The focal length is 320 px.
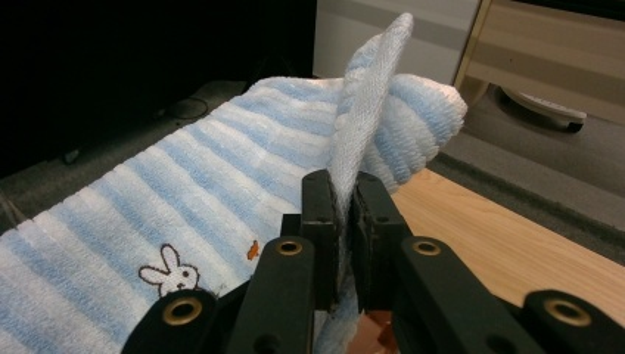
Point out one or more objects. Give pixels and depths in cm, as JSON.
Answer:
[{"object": "towel", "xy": [183, 214], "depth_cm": 14.4}]

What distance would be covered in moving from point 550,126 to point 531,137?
17.2 cm

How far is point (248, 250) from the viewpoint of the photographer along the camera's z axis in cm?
12.7

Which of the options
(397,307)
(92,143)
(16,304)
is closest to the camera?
(397,307)

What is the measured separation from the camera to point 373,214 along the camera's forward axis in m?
0.078

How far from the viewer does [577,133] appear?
147.8 cm

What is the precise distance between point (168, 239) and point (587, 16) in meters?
1.297

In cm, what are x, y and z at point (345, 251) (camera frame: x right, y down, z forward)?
(1.0, 2.1, 9.1)

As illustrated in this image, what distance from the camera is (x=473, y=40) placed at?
1.156 metres

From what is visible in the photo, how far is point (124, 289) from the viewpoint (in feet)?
0.377

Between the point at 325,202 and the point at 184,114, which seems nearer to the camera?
the point at 325,202

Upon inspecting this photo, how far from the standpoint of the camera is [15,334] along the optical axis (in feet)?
0.316

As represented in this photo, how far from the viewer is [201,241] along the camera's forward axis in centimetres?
13.3

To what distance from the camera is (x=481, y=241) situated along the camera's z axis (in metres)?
0.353

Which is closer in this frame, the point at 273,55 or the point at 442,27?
the point at 442,27

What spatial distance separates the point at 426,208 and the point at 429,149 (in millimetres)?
272

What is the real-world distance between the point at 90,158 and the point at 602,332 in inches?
63.06

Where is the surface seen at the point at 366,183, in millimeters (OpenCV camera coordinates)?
(16, 2, 95)
